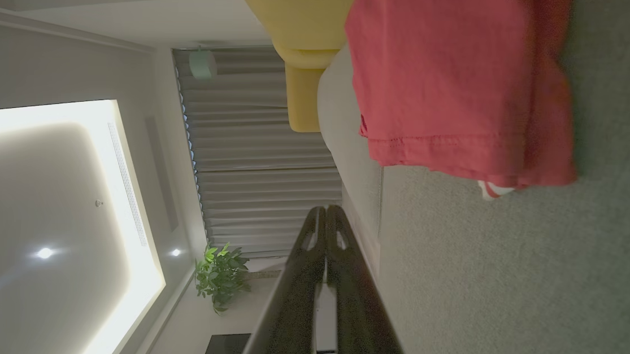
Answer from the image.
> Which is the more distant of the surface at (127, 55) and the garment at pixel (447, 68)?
The surface at (127, 55)
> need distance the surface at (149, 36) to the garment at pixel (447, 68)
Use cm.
326.4 centimeters
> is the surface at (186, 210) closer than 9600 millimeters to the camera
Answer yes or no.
Yes
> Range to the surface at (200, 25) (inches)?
89.6 inches
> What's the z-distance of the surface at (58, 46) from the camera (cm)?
217.8 centimeters
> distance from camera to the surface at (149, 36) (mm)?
2678 millimeters
